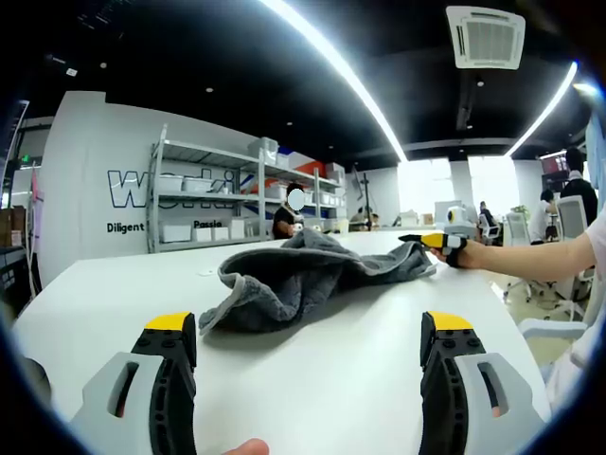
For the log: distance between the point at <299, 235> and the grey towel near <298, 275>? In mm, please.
approx. 118 millimetres

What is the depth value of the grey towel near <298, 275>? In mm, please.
approx. 235 millimetres

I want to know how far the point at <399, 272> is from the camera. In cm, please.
approx. 32.4 centimetres

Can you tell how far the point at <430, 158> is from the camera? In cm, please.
approx. 489.9 centimetres

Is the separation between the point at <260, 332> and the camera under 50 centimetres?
yes

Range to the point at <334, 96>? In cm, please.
approx. 262.7 centimetres

